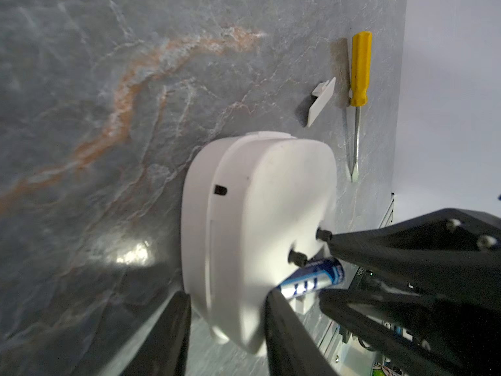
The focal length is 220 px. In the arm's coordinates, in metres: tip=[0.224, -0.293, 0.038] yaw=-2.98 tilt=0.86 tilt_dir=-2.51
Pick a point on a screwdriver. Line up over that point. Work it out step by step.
Screwdriver: pixel (361, 50)
Where the gripper would land: (192, 281)
Gap right in the picture ≈ 0.197 m
Gap up in the picture ≈ 0.152 m
Picture right, in the arm's axes = (cos(yaw), sin(yaw)) = (cos(-2.98), sin(-2.98)) = (-0.987, -0.161)
Picture up, in the arm's axes = (-sin(yaw), cos(yaw)) = (0.161, -0.987)
Move = gap right * picture right + gap up * picture up = 0.197 * (-0.987, -0.161) + 0.152 * (0.161, -0.987) = (-0.170, -0.182) m
Goal = tip + move = (0.224, -0.293) + (-0.170, -0.182) = (0.054, -0.475) m
Distance to move = sqrt((-0.170)^2 + (-0.182)^2) = 0.249 m
Lined up before the move (within 0.02 m)? 0.249 >= 0.02, so no
